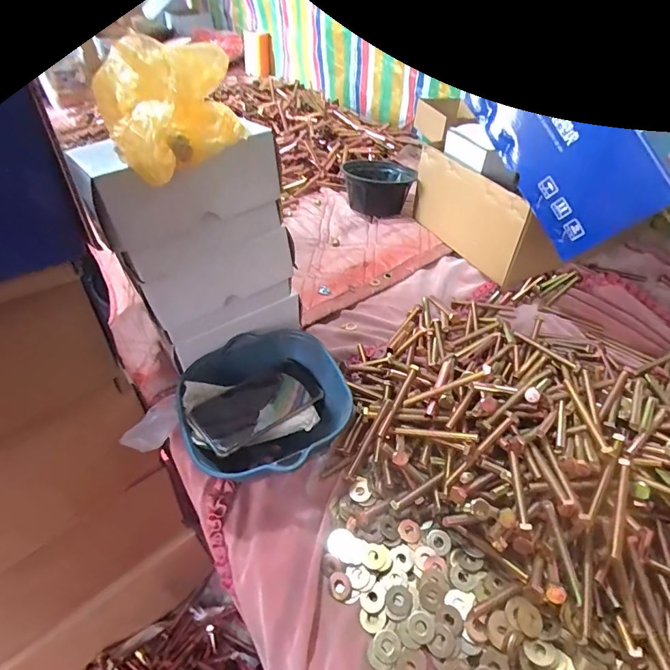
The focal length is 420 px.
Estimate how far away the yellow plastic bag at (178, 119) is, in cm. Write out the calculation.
Endpoints: (132, 33), (193, 165)
Real span ≈ 13.2 cm
Span in the image = √((193 - 132)² + (165 - 33)²) = 145 px
Distance from the camera = focal length × real span / span in the image = 420 × 13.2 / 145 = 38.2 cm
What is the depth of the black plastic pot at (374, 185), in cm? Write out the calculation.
Endpoints: (343, 178), (416, 178)
Real span ≈ 16.1 cm
Span in the image = 416 - 343 = 73 px
Distance from the camera = focal length × real span / span in the image = 420 × 16.1 / 73 = 92.6 cm
